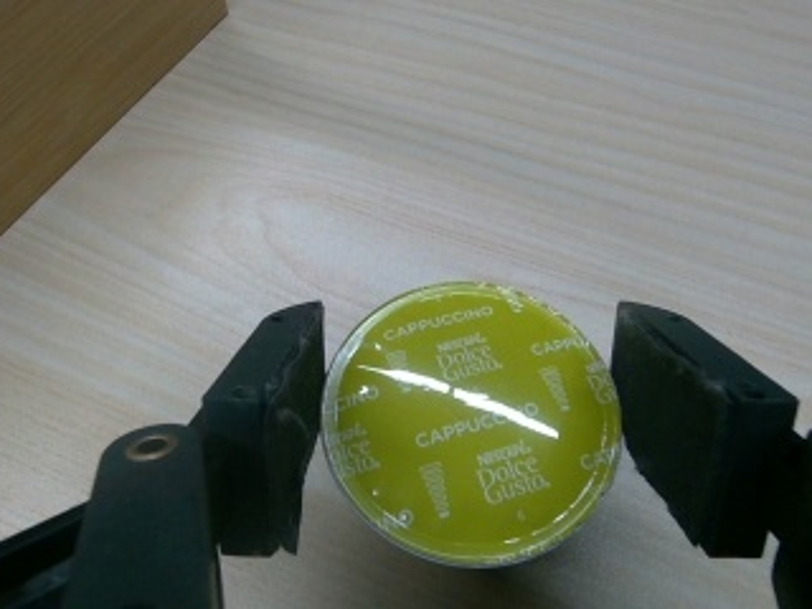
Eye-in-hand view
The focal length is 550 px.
How wide must the gripper open to fit around the green-lidded cappuccino capsule at <470, 404>?
[A] 0.02 metres
[B] 0.04 metres
[C] 0.01 metres
[D] 0.03 metres
Answer: B
